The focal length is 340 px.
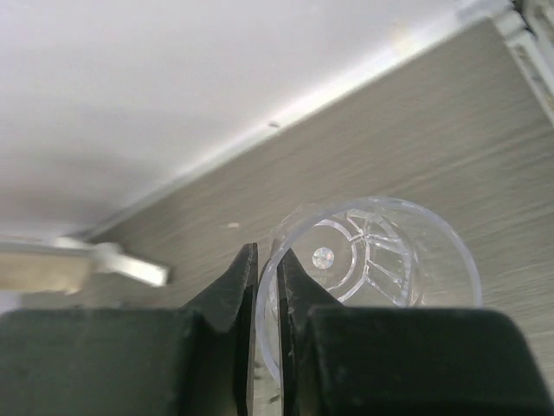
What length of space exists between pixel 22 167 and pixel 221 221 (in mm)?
304

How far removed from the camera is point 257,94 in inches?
17.59

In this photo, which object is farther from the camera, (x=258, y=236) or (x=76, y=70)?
(x=258, y=236)

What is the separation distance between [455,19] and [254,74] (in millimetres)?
240

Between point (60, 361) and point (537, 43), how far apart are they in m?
0.463

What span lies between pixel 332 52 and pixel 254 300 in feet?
1.263

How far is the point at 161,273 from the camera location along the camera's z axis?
1.804 feet

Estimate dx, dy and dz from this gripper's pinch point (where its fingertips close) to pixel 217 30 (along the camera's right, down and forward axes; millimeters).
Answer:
(-55, -206, 202)

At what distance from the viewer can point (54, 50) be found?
0.339 meters

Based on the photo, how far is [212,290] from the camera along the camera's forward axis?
0.305 ft

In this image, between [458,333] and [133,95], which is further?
[133,95]

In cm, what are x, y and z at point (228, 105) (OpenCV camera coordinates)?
(-5.9, -14.4, 45.8)

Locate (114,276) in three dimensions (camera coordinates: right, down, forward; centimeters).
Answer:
(-30.4, 12.3, 65.1)

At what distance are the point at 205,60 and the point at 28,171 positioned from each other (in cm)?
33.7

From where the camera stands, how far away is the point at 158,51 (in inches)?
14.26

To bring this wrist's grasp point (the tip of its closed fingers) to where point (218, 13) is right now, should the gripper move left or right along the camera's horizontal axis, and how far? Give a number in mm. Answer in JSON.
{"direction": "left", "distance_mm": 51}

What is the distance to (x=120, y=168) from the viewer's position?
54.8 centimetres

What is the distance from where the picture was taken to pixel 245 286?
9.5 cm

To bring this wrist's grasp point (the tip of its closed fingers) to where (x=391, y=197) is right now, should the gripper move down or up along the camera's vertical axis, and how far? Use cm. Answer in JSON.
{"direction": "up", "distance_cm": 3.5}

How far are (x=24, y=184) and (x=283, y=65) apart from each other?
1.477 ft

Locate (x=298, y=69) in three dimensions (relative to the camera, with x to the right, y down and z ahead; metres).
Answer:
(0.032, -0.176, 0.420)

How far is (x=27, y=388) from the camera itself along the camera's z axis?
30 mm

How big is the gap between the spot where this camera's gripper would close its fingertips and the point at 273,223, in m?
0.324

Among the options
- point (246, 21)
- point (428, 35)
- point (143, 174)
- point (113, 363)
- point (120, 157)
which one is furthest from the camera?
point (143, 174)

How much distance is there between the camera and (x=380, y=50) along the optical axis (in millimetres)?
415

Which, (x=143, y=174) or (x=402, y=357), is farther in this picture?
(x=143, y=174)

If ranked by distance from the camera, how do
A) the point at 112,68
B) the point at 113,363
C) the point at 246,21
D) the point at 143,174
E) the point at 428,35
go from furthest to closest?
1. the point at 143,174
2. the point at 428,35
3. the point at 112,68
4. the point at 246,21
5. the point at 113,363
